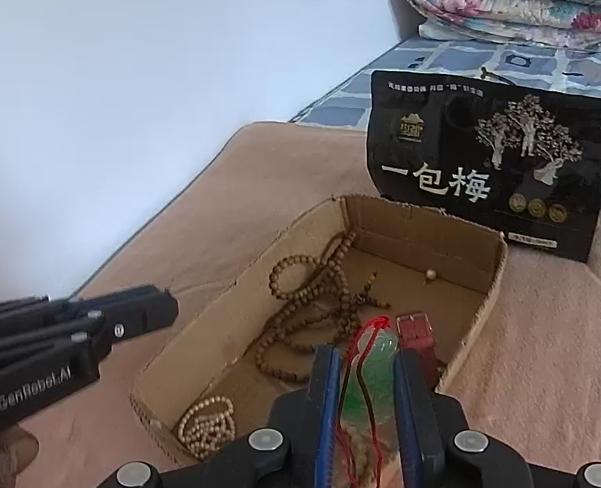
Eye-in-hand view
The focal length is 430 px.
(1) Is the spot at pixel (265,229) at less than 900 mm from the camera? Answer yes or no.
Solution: Yes.
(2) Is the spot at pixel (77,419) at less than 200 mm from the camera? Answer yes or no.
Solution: No.
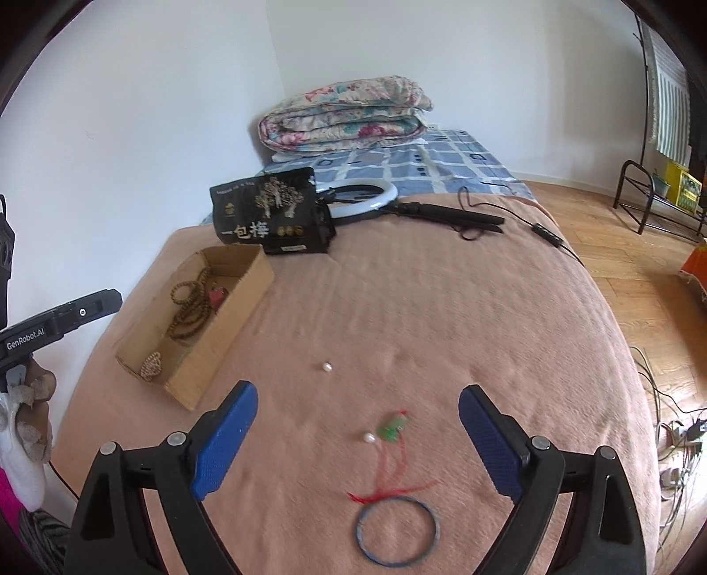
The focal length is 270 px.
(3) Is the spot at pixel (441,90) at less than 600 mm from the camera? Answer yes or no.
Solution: No.
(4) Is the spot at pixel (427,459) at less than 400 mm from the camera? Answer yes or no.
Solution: Yes.
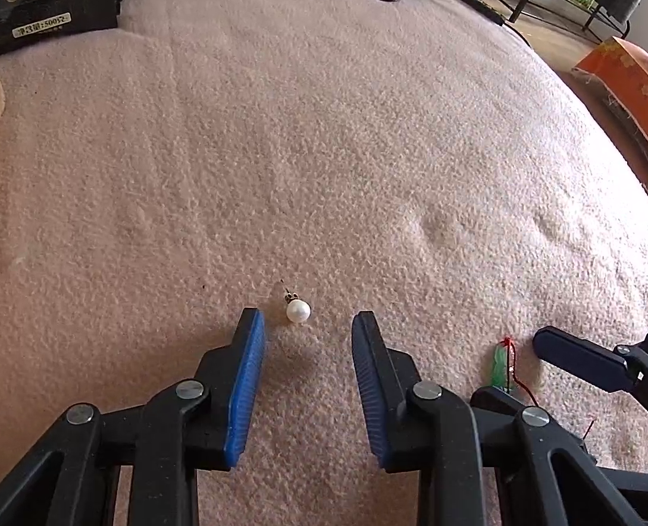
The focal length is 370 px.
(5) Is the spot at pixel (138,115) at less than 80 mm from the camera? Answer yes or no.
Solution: No.
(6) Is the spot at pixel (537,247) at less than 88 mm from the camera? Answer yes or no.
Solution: No.
